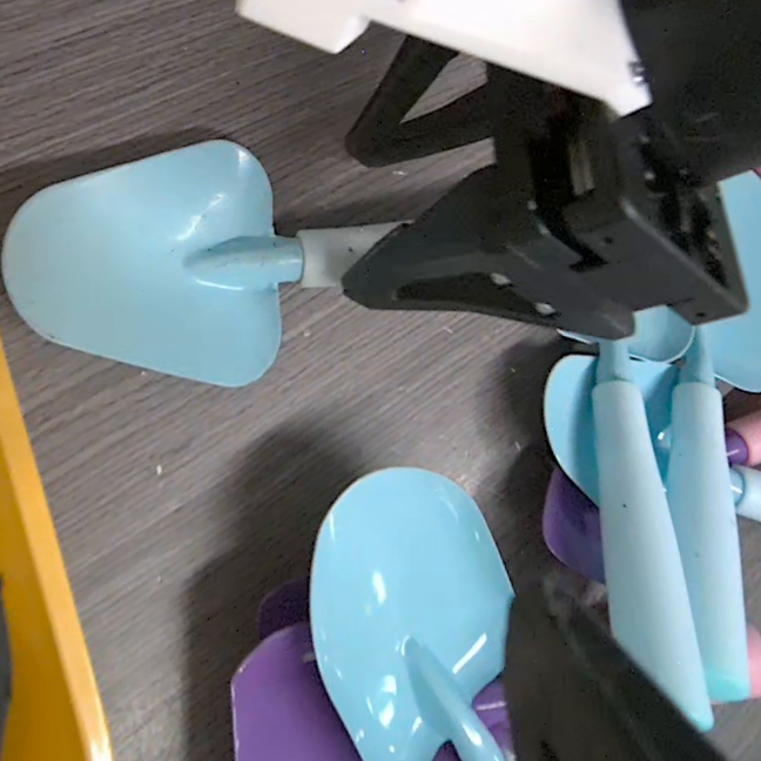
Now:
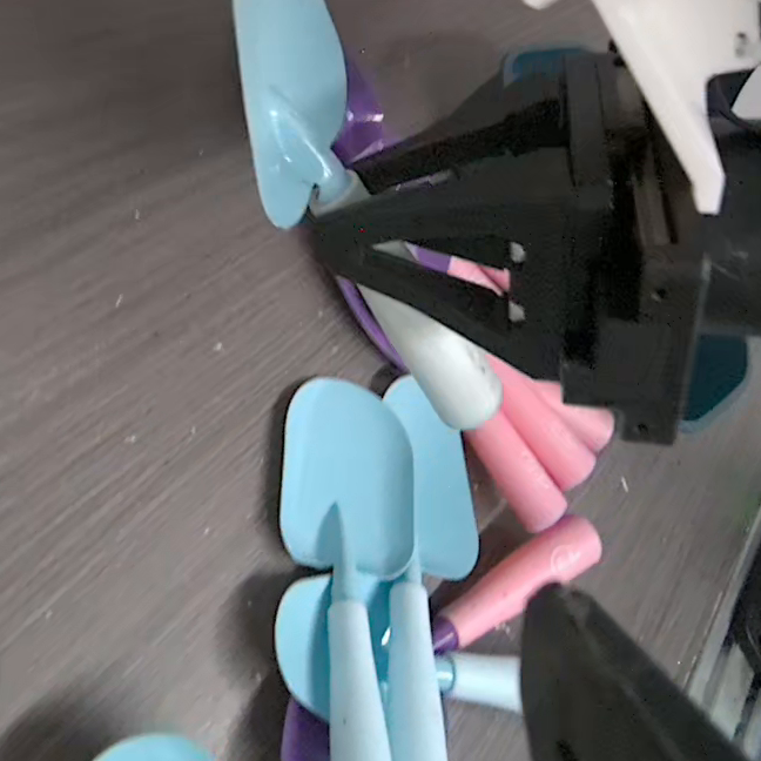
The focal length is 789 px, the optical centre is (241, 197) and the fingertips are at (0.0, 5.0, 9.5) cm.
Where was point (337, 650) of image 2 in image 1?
[608, 433]
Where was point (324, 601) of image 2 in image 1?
[588, 381]
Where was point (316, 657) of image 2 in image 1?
[580, 435]
